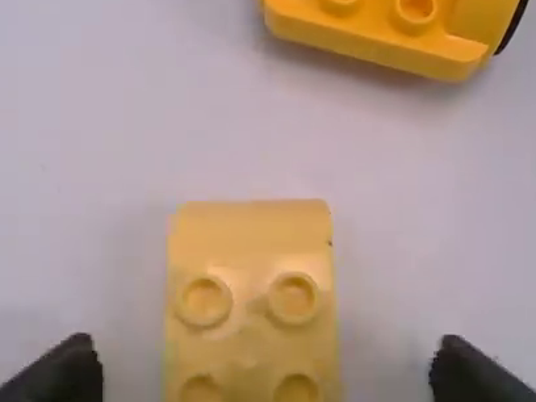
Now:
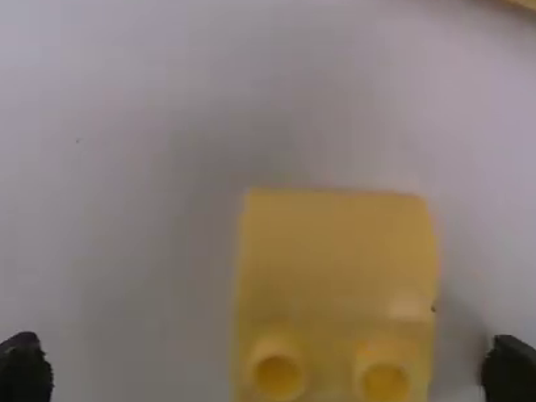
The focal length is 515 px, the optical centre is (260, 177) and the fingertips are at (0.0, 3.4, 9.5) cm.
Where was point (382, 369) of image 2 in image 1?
[293, 285]
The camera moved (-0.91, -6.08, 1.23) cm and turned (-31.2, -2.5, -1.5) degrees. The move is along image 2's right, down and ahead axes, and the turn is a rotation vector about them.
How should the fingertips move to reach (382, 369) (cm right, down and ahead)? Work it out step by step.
Same point in image 1: (293, 285)
Lens distortion: small
With the camera's turn undone = (293, 285) rotated by (31.2, 2.5, 1.5) degrees = (319, -3)
Parallax in y = -3 - 369 = -372 px
Pixels from centre = -3 - 177 = -180 px
Depth = (focal length × move down - pixels from centre × move ahead) / parallax = (515 × (-6.08) - (-180) × 1.23) / (-372) = (-3131.2 - (-221.4)) / (-372) = -2909.8 / (-372) = 7.8 cm
Right of the camera = (x - centre x) × depth / focal length = (382 - 260) × 7.8 / 515 = 1.8 cm
Down from the camera = (y - centre y) × depth / focal length = (369 - 177) × 7.8 / 515 = 2.9 cm
Offset = (right, down, depth) - fingertips = (1.8, 2.9, 7.8) - (0.0, 3.4, 9.5) = (1.8, -0.5, -1.7) cm
Between the fingers? maybe
